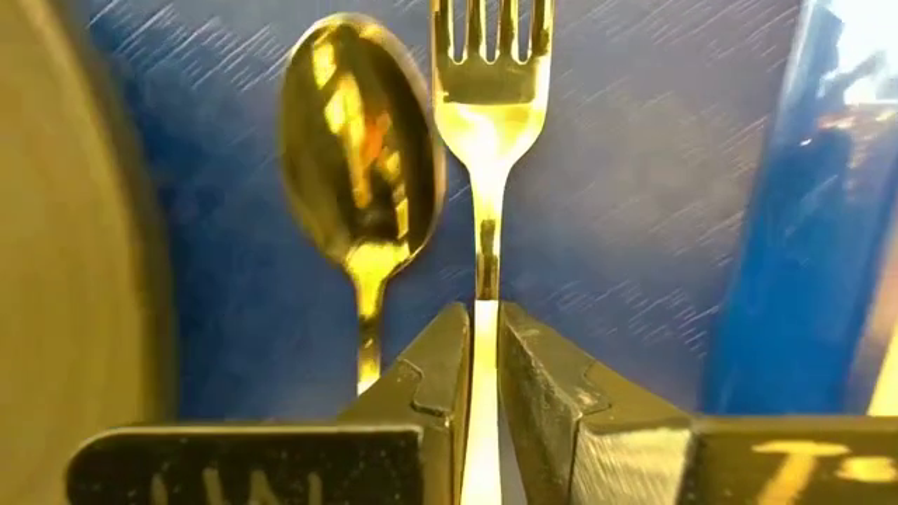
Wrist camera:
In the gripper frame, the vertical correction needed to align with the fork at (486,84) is 5.5 centimetres up.
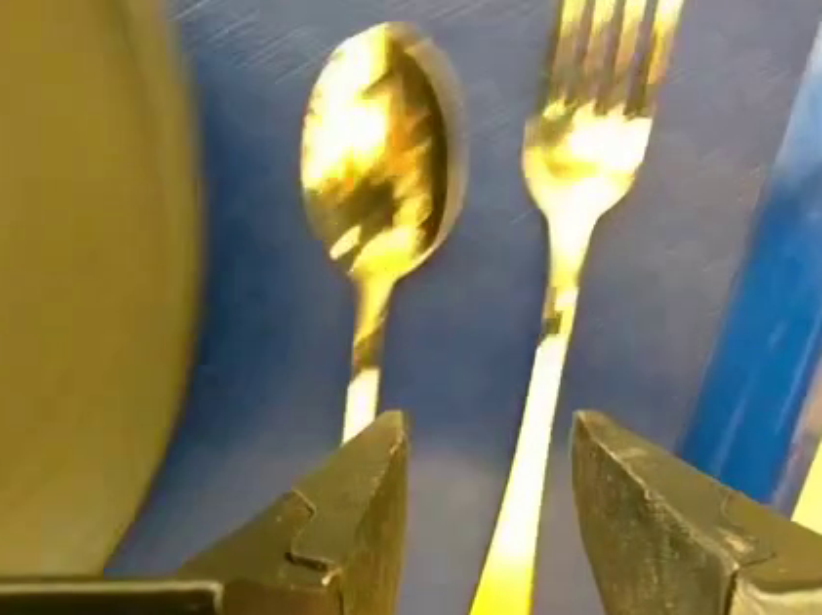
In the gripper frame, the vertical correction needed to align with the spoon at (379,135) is 4.8 centimetres up.
